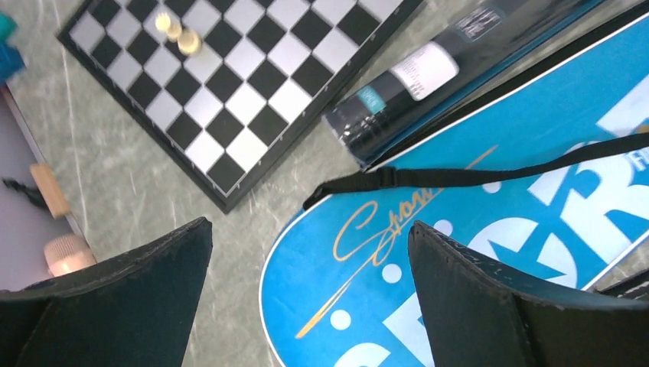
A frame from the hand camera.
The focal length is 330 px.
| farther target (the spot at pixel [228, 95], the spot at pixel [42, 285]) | spot at pixel [228, 95] |
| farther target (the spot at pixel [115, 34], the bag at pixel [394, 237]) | spot at pixel [115, 34] |
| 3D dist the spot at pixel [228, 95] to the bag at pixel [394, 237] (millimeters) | 236 |
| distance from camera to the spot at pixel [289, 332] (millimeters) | 346 |
